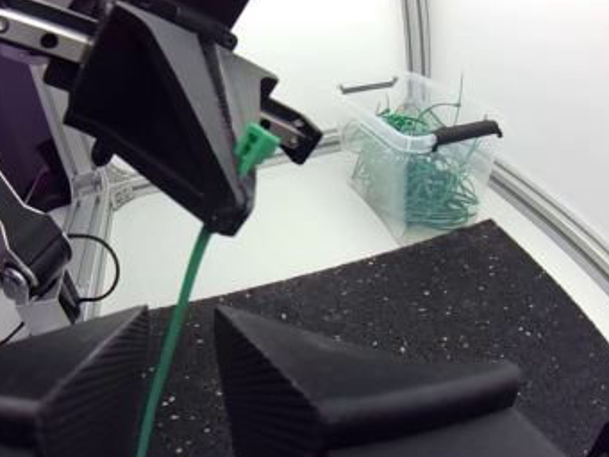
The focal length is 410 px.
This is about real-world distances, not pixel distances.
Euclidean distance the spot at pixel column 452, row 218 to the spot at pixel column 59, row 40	55.4 centimetres
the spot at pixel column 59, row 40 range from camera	11.3 centimetres
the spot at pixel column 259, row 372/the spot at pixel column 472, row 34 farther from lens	the spot at pixel column 472, row 34
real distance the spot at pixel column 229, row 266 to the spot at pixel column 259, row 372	50.8 centimetres
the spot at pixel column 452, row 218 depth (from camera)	57.3 centimetres
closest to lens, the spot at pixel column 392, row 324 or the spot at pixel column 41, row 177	the spot at pixel column 392, row 324
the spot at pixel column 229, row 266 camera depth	56.2 centimetres
